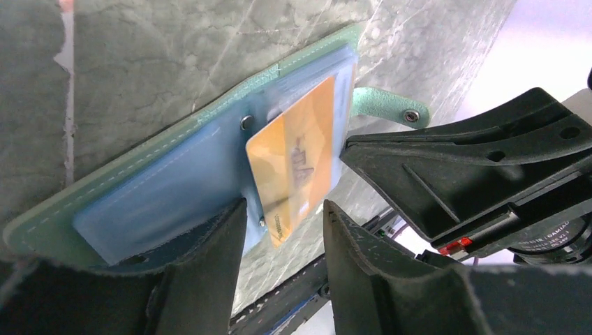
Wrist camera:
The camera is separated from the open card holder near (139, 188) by 96 millimeters.
